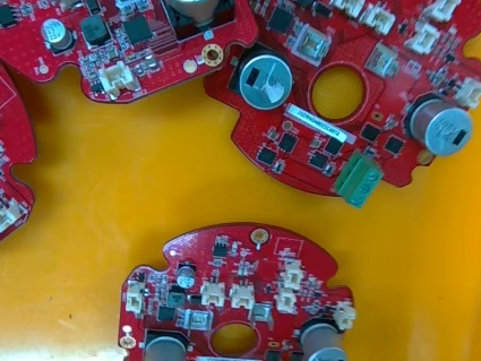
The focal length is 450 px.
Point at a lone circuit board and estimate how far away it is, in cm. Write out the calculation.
Pixel: (232, 316)
Edges: (122, 286), (342, 340)
Size in pixels = √((342 − 122)² + (340 − 286)²) = 227 px
True size ≈ 8.8 cm
Distance from the camera = focal length × true size ÷ size in pixels = 450 × 8.8 ÷ 227 = 17.4 cm
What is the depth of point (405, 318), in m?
0.202
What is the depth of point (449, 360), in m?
0.217
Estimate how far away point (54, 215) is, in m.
0.160
